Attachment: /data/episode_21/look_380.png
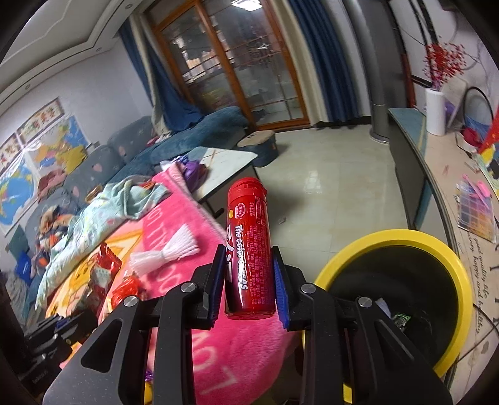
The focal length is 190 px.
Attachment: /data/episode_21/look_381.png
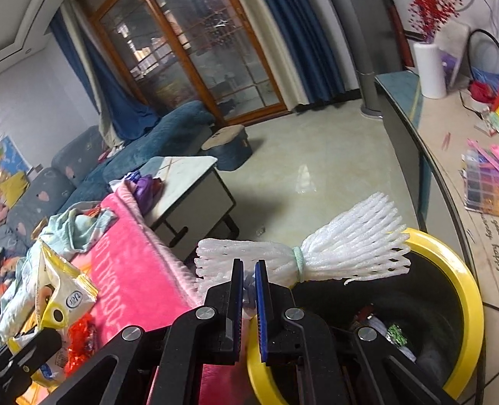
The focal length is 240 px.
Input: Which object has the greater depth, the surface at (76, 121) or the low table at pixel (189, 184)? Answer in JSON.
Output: {"result": "surface at (76, 121)"}
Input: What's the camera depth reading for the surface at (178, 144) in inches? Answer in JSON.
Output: {"result_in": 74.1}
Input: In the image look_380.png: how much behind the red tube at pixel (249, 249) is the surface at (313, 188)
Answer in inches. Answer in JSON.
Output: {"result_in": 43.7}
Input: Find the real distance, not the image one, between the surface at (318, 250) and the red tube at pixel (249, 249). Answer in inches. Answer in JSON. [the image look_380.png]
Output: {"result_in": 33.3}
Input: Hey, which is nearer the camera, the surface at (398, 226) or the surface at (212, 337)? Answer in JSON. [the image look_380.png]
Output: {"result": "surface at (212, 337)"}
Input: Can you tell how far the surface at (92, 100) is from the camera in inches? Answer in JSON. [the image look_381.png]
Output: {"result_in": 84.2}
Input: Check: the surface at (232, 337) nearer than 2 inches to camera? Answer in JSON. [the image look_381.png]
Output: {"result": false}
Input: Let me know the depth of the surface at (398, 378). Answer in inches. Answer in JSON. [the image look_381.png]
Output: {"result_in": 1.8}
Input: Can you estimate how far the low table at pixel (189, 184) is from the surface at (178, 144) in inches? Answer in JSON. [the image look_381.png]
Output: {"result_in": 45.4}
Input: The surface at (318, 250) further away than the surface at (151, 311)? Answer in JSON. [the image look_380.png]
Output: {"result": true}
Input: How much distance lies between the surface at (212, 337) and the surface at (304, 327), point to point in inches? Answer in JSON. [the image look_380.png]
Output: {"result_in": 7.1}
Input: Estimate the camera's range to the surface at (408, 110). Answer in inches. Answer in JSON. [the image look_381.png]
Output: {"result_in": 22.9}
